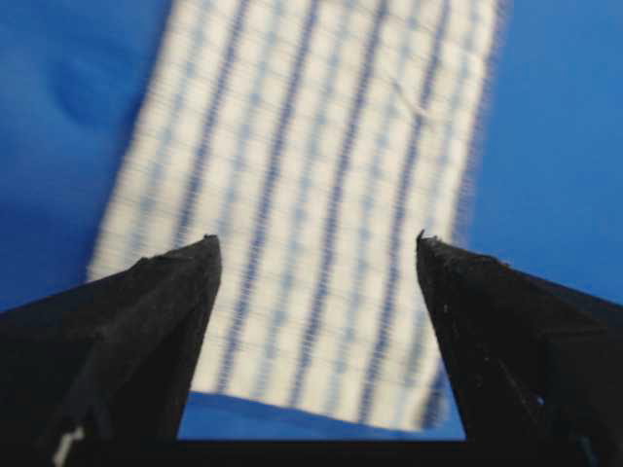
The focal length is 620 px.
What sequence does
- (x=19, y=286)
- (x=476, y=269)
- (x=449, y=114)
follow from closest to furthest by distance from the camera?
(x=476, y=269), (x=19, y=286), (x=449, y=114)

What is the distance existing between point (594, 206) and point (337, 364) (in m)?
0.15

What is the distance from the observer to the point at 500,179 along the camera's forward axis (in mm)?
274

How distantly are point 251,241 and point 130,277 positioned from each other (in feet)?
0.40

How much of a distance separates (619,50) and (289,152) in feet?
0.61

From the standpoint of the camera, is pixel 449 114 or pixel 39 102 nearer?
pixel 39 102

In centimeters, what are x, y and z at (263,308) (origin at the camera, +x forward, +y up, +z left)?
(23.3, -3.0, 1.4)

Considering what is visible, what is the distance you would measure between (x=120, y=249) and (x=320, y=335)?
82 mm

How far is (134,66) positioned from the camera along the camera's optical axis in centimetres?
22.7

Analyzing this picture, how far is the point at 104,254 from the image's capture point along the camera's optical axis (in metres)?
0.22

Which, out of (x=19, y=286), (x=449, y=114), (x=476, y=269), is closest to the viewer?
(x=476, y=269)

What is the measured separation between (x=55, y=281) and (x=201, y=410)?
0.222 ft

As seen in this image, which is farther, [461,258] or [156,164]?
[156,164]

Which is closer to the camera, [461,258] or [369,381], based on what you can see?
[461,258]

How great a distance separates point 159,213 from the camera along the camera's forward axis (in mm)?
224

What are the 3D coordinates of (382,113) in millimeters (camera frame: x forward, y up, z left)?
(258, 49, -34)

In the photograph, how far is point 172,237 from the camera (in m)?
0.22

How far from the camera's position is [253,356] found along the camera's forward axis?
0.23 m

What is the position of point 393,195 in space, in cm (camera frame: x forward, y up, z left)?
(25.6, 1.4, -3.8)

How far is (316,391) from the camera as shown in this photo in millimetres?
236

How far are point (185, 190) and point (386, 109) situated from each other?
0.09 metres

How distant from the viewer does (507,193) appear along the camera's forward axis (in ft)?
0.90

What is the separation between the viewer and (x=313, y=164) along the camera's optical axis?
245 millimetres
